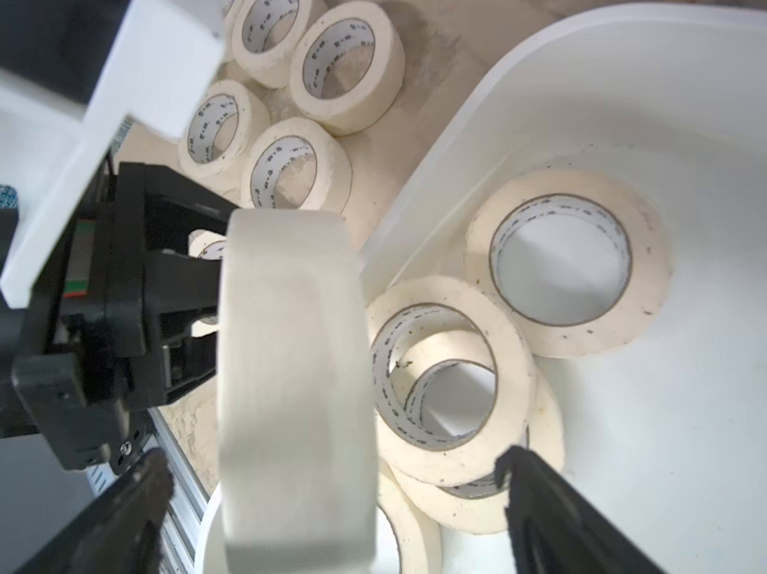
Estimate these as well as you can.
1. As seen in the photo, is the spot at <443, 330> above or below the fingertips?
Above.
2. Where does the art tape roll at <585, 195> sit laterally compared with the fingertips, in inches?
Right by 6.2 inches.
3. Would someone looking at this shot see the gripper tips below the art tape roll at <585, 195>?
Yes.
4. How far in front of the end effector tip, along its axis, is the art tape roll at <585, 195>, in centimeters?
Roughly 17.9 centimeters.
